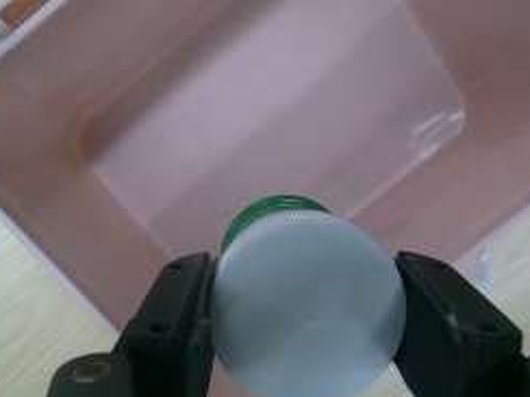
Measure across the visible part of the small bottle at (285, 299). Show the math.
True size ~ 3.9 cm
Edge pixels: (213, 285), (403, 323)
Size in pixels = sqrt((403 - 213)**2 + (323 - 285)**2) = 194 px
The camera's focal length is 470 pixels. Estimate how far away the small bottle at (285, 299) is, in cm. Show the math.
Depth = focal length * true size / size in pixels = 470 * 3.9 / 194 = 9.4 cm
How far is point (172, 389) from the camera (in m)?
0.075
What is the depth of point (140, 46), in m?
0.260
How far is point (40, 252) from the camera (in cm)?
16.2
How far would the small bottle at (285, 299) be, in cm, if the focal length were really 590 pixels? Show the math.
Depth = focal length * true size / size in pixels = 590 * 3.9 / 194 = 11.9 cm
